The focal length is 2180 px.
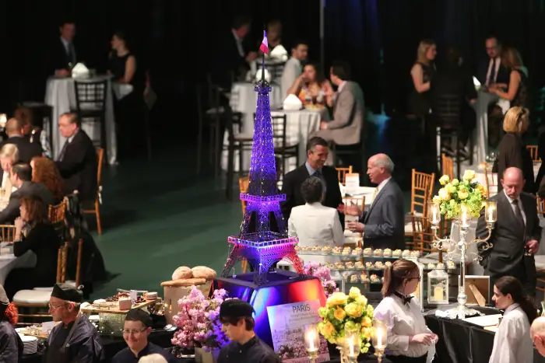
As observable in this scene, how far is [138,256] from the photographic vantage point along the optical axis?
20250 millimetres

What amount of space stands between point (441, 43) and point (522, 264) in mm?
22155

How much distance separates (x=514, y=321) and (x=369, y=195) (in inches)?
289

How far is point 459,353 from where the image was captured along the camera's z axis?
12852mm

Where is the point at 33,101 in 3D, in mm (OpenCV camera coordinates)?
(-3567, -1199, 32531)

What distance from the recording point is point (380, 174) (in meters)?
15.5

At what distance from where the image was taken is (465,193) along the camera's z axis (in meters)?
13.4

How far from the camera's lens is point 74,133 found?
2152 cm

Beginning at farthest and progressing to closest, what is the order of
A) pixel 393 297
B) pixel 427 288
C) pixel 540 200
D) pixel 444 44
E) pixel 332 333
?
pixel 444 44, pixel 540 200, pixel 427 288, pixel 393 297, pixel 332 333

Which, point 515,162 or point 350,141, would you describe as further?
point 350,141

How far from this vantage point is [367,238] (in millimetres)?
15414

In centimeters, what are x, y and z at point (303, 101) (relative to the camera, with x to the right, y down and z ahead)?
(37, -97, 2636)

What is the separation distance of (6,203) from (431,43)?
34.4 ft

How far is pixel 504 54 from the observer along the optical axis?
26.8 metres

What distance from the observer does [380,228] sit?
1533 centimetres

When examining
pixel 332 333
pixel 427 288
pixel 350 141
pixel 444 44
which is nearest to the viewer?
pixel 332 333

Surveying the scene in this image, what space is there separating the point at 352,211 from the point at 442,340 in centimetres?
296

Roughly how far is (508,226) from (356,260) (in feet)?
3.77

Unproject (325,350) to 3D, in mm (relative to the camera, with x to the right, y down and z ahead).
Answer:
(281, 908, 11648)

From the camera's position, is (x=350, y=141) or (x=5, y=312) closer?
(x=5, y=312)

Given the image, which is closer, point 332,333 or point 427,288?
point 332,333

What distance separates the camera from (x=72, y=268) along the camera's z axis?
17.9 m

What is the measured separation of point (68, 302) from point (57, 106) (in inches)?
672
